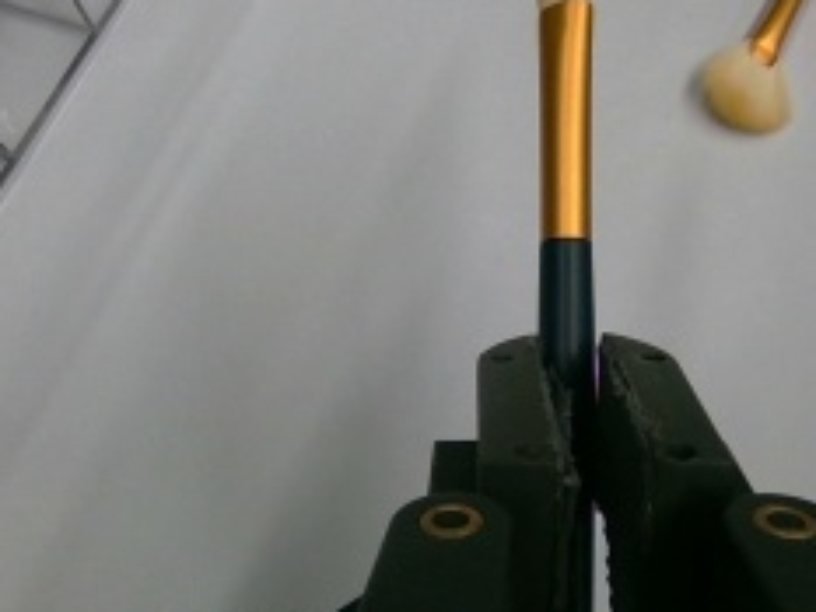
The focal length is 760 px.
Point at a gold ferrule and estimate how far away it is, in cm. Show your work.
Location: (569, 15)
Endpoints: (565, 1), (565, 236)
Apparent span = 236 - 1 = 235 px
Real span ≈ 2.8 cm
Depth = focal length · real span / apparent span = 760 · 2.8 / 235 = 9.1 cm
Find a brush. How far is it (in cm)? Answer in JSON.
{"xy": [744, 82], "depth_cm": 20.1}
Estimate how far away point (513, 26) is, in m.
0.211
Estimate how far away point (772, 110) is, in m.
0.203
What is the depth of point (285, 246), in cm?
18.5
